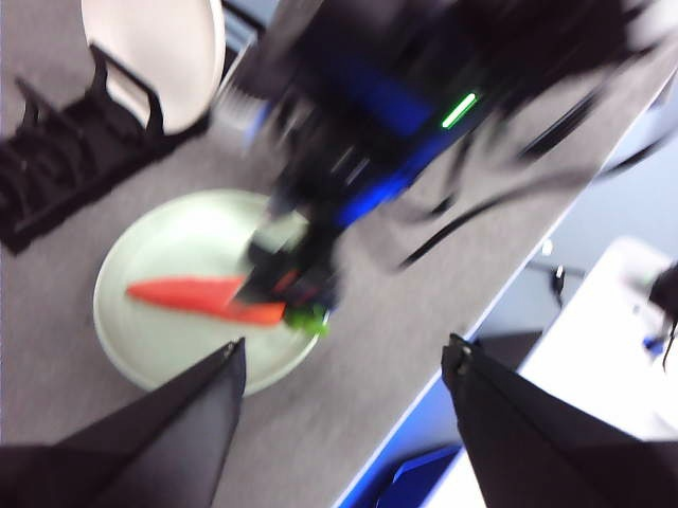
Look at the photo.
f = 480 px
Q1. I want the one farther from the camera, point (517, 158) or the plate at (176, 255). Reply in plain English.
A1. As for point (517, 158) and the plate at (176, 255), the farther away is point (517, 158).

Q2. how far away is the carrot at (185, 297) from the plate at (176, 255)
Give it in mm. Reply in plain English.
A2. The Euclidean distance from the plate at (176, 255) to the carrot at (185, 297) measures 56 mm.

Q3. How far into the scene is the carrot at (185, 297), counting from the camera in mm? Reply in plain English.
A3. The range from the camera to the carrot at (185, 297) is 405 mm.

Q4. Let me know the depth of point (283, 56). Give it in mm. Reply in plain English.
A4. The camera is separated from point (283, 56) by 204 mm.

Q5. How far off is point (539, 391) from point (268, 32) in mm? Reply in plain English.
A5. The distance from point (268, 32) to point (539, 391) is 183 mm.

Q6. How far away does point (137, 204) sit from the point where this was shot in mm? Reply in plain English.
A6. Point (137, 204) lies at roughly 480 mm from the camera.

Q7. Could you estimate how far point (268, 32) is from the camera in mm? Reply in plain English.
A7. Point (268, 32) appears at a camera distance of 210 mm.

